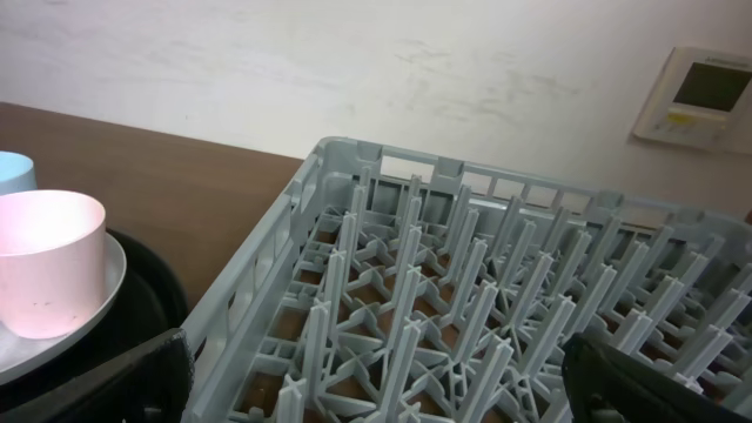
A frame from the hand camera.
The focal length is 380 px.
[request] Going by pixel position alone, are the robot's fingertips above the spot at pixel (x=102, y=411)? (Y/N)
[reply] Y.
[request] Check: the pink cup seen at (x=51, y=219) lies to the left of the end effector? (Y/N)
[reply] Y.
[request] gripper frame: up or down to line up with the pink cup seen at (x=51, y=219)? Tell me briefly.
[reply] It's down.
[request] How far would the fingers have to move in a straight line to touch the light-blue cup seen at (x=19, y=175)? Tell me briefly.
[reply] approx 32.7 centimeters
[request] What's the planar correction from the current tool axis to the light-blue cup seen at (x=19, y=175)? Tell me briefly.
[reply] You'd move 26.4 centimeters left and 2.2 centimeters down.
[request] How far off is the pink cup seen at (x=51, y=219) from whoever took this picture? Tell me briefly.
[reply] Looks like 27.1 centimeters.
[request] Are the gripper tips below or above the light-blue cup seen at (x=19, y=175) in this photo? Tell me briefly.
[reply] The gripper tips appear below the light-blue cup seen at (x=19, y=175) in the photo.
